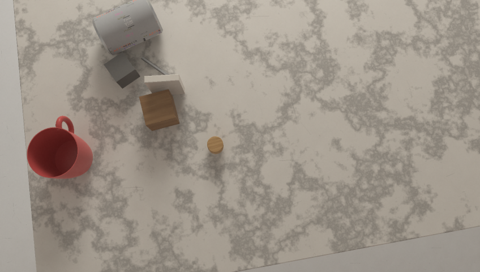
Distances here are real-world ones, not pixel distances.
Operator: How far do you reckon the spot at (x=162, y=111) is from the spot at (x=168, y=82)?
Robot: 53 millimeters
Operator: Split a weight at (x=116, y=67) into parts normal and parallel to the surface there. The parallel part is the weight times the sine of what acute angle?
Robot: 0°
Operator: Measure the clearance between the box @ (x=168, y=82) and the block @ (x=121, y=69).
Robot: 38 millimeters
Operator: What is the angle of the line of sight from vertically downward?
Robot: 10°
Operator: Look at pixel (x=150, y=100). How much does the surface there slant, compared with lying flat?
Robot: 0°
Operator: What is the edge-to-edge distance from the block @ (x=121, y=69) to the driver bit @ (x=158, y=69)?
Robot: 21 millimeters
